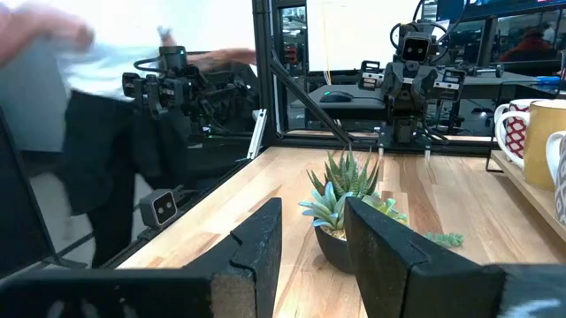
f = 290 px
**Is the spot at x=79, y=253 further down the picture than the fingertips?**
Yep.

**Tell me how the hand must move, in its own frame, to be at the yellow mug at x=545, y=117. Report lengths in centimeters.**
Move the gripper 33.9 centimeters to the right, 2.7 centimeters down and 28.8 centimeters forward.

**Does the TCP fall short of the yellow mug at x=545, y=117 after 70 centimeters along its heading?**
nope

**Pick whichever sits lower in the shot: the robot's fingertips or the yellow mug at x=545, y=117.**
In the shot, the robot's fingertips appear lower than the yellow mug at x=545, y=117.

